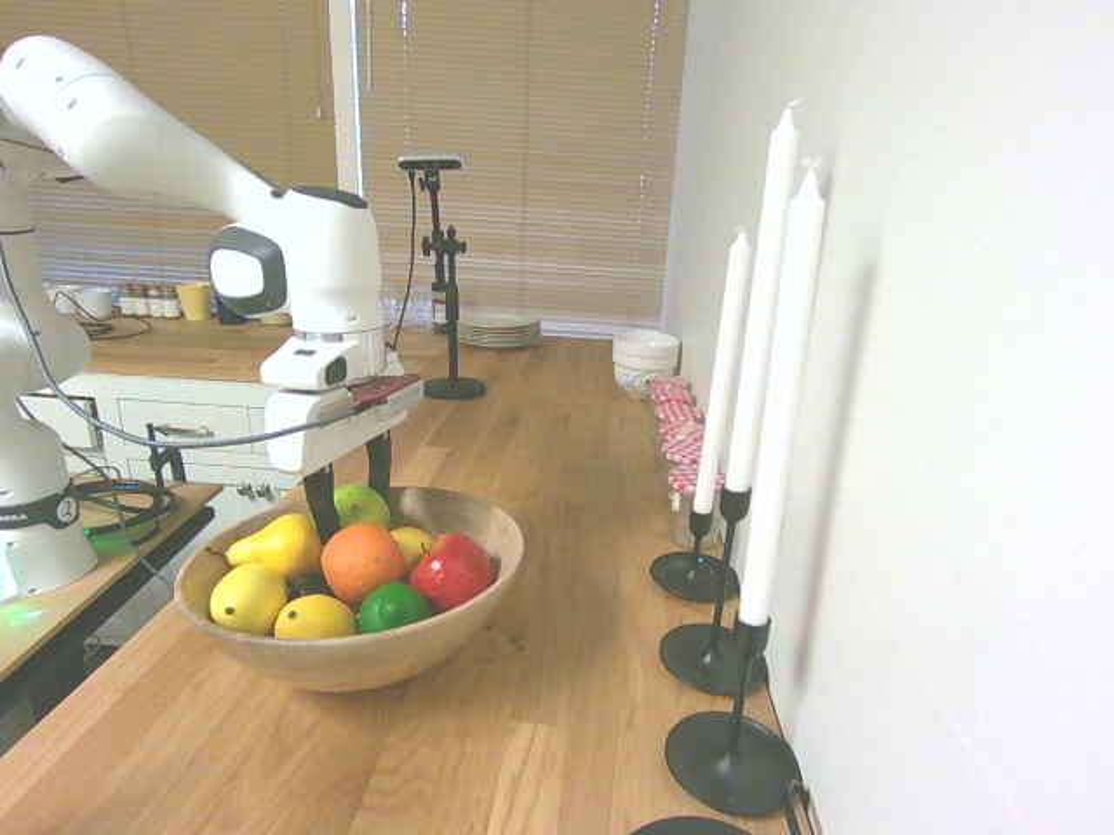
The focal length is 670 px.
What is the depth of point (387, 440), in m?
0.759
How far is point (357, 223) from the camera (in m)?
0.621
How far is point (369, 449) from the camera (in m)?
0.751
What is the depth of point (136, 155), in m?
0.696
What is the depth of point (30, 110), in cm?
68.6
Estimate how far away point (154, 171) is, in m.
0.714
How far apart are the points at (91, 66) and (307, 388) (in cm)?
42.7
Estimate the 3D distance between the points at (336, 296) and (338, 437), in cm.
13.7
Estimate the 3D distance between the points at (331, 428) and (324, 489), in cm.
6.2
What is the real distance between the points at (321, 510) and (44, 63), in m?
0.529
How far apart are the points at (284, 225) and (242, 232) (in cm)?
4.8
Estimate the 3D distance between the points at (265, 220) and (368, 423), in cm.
21.9
